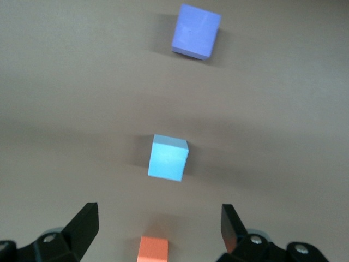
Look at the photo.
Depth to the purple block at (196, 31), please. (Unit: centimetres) 31.0
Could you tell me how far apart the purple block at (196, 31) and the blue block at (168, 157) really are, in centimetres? 20.4
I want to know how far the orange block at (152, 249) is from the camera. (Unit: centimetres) 44.2
